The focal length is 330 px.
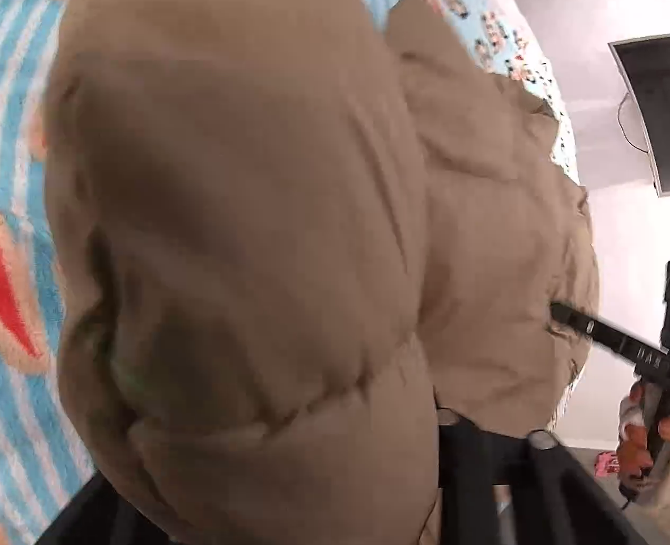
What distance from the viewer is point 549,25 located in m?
1.029

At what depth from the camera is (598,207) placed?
118.9 centimetres

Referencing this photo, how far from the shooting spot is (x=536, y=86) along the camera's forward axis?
1.975ft

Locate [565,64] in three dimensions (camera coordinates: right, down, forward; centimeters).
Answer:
(112.3, -101.7, 106.0)

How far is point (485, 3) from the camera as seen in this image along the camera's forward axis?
52.4cm

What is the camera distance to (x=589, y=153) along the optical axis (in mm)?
1146

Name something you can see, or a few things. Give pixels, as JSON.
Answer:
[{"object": "jacket", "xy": [232, 172]}]

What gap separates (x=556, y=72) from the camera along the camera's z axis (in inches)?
44.09

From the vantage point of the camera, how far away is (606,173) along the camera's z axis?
1.108 metres

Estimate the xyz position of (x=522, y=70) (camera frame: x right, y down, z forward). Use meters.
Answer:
(0.438, -0.474, 0.568)

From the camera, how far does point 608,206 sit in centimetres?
114.6
